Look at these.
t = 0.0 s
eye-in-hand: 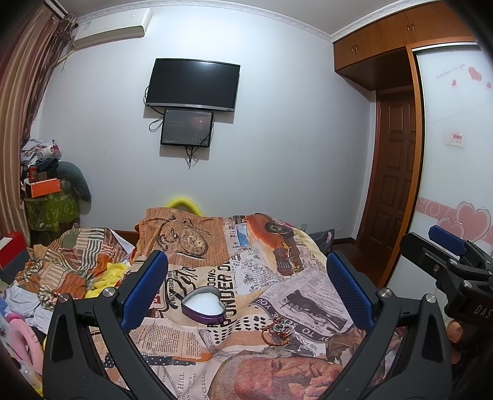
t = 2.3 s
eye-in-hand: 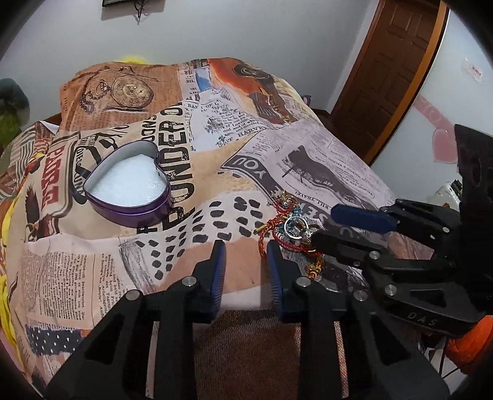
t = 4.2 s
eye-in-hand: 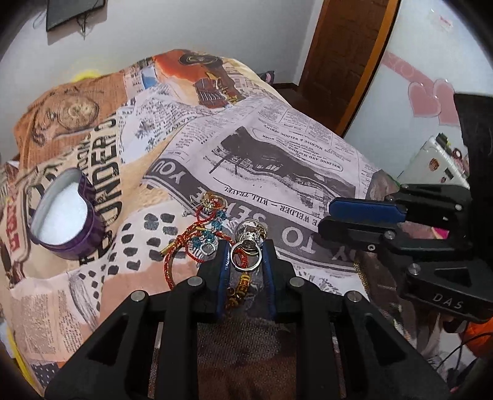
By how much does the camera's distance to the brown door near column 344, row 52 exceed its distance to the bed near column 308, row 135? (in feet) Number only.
3.1
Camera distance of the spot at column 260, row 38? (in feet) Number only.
4.0
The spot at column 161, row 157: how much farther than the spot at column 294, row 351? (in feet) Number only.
0.4
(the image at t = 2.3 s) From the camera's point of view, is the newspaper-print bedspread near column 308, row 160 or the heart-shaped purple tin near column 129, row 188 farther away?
newspaper-print bedspread
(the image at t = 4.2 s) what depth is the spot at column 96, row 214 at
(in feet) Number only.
0.5
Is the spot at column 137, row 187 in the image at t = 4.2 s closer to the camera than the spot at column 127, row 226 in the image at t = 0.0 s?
Yep
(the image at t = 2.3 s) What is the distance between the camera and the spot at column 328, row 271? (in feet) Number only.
0.4
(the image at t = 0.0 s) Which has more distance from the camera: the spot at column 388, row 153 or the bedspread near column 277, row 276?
spot at column 388, row 153
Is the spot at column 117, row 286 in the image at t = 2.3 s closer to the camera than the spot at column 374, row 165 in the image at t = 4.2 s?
Yep
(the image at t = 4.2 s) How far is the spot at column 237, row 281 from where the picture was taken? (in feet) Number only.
0.4
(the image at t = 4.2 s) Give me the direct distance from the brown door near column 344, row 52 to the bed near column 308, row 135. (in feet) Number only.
5.9
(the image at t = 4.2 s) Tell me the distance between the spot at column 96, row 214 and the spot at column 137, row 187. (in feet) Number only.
0.2
